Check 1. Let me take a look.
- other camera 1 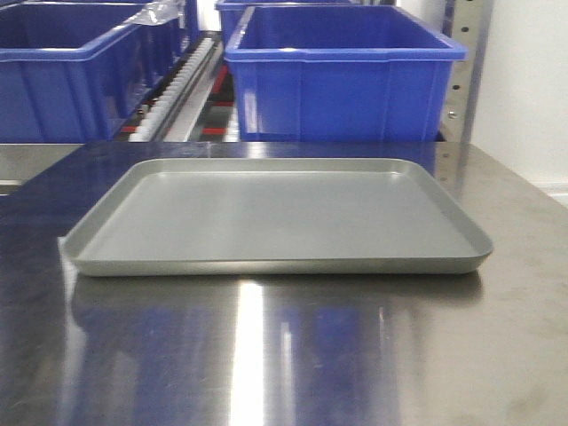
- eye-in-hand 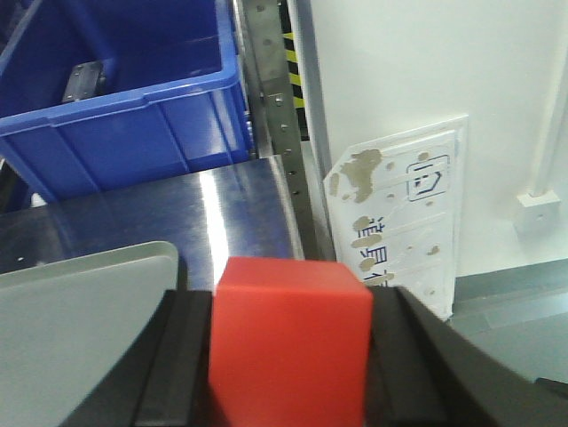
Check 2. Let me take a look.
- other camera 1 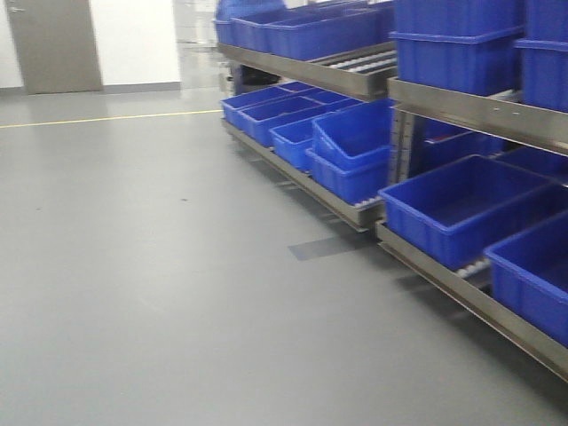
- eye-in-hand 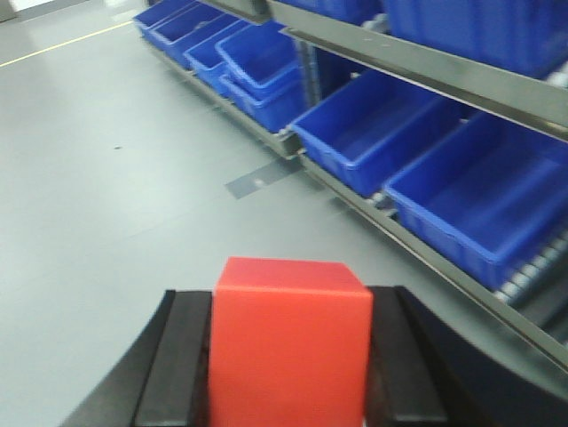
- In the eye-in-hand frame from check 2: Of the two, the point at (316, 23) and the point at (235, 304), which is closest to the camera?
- The point at (235, 304)
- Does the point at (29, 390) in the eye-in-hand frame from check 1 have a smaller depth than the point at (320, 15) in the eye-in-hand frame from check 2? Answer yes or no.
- Yes
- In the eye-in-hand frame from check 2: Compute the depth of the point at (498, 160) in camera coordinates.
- Around 112.5 centimetres
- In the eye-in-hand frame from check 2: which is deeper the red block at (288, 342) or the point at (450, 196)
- The point at (450, 196)
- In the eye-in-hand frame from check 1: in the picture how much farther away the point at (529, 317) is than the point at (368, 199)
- Around 30.3 centimetres
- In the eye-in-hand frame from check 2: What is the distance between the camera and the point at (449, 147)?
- Around 123.0 centimetres
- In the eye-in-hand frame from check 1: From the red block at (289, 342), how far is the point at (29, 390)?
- Around 41.7 centimetres
